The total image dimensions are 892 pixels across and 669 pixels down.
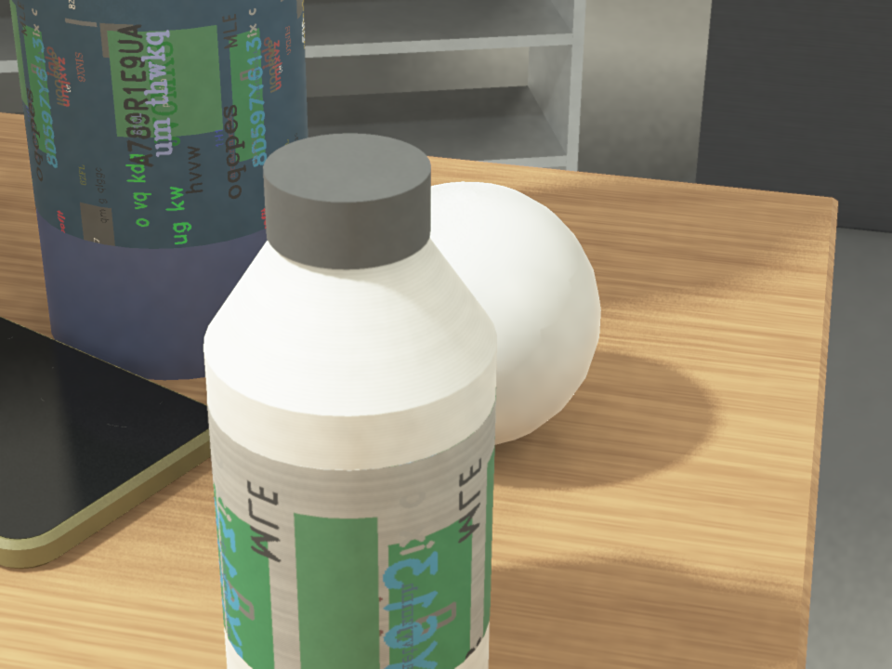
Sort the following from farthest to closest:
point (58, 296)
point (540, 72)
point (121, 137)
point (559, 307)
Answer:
1. point (540, 72)
2. point (58, 296)
3. point (121, 137)
4. point (559, 307)

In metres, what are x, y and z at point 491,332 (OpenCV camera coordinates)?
(0.009, 0.000, 0.316)

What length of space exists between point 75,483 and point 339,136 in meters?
0.133

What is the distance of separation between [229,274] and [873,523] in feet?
3.683

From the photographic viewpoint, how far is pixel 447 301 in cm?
30.5

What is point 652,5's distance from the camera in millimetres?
2667

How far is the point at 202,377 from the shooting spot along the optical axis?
45.8 centimetres

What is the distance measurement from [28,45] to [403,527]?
0.186 meters

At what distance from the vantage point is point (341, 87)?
92.43 inches

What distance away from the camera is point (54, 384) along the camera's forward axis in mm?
438

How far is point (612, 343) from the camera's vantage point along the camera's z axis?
476 mm

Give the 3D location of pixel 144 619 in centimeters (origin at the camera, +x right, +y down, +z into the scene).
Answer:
(-6.6, 6.3, 36.9)

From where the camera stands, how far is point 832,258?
20.72 inches

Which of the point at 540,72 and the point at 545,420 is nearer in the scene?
the point at 545,420

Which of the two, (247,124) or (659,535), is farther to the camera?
(247,124)

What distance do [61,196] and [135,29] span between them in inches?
2.18

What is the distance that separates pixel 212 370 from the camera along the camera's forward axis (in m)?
0.307
